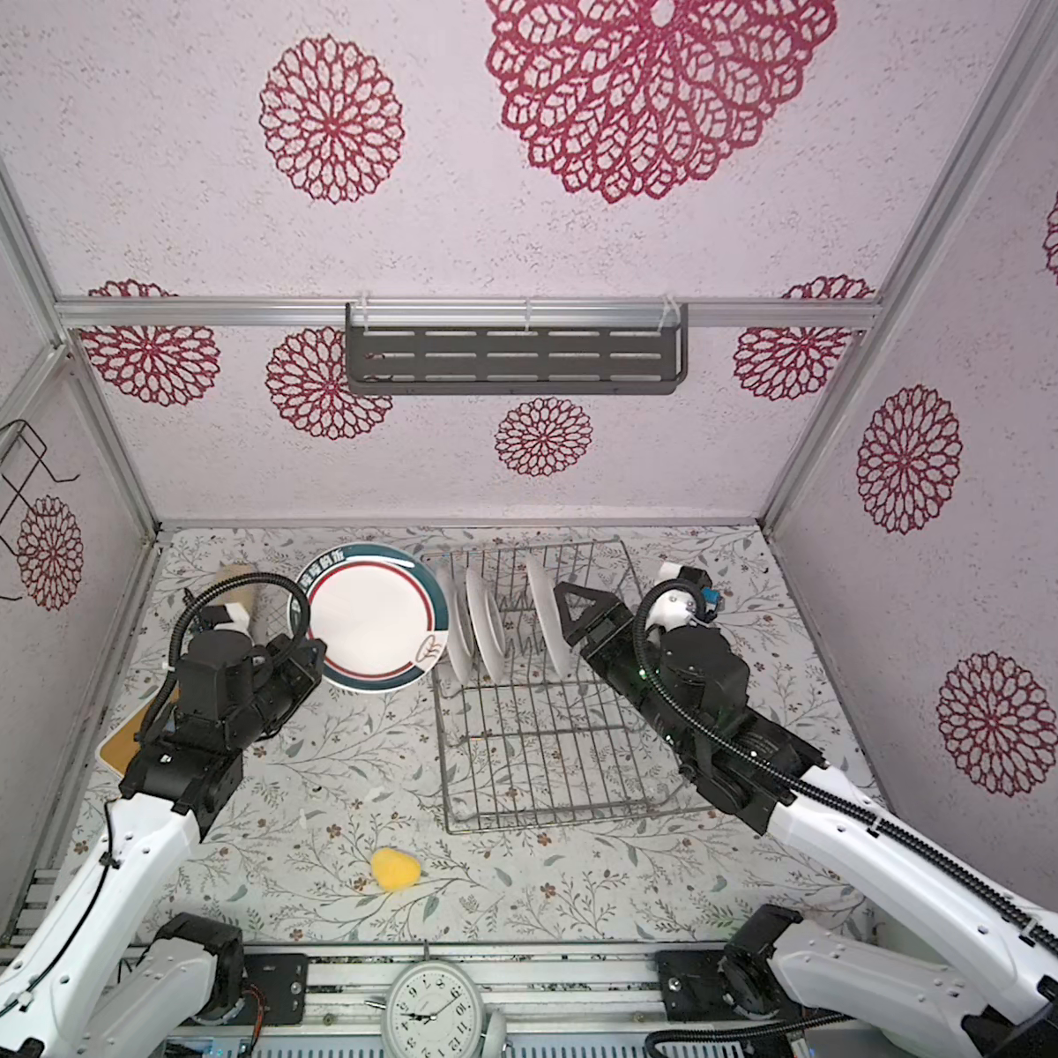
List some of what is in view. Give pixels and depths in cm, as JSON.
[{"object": "white analog clock", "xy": [433, 1009], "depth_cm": 70.9}, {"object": "yellow sponge piece", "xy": [395, 870], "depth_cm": 82.8}]
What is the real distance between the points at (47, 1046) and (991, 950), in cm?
59.5
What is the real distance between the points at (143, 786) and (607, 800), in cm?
59.3
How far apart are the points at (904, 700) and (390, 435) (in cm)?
88.8
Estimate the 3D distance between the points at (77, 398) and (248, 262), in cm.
35.9
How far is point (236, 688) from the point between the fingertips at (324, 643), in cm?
20.4
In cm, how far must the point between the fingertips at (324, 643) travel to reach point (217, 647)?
20.5
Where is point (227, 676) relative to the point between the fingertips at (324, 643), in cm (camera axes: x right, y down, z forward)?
-5.1, 1.2, -20.7
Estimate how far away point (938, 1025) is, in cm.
49.2
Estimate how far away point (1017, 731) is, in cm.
76.8
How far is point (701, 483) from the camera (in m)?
1.230
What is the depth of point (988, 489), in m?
0.807
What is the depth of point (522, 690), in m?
1.001
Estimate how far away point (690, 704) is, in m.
0.557
